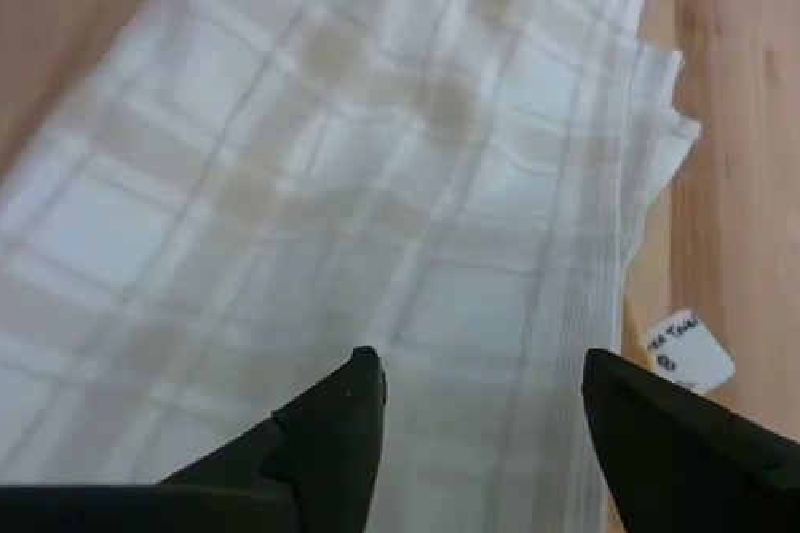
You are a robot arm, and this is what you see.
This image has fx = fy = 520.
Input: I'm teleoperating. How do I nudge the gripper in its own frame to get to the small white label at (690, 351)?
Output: 9.7 cm right; 5.3 cm down; 11.2 cm forward
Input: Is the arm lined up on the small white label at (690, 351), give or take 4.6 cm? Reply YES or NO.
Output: NO
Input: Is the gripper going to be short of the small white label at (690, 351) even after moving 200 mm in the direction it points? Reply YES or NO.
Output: NO
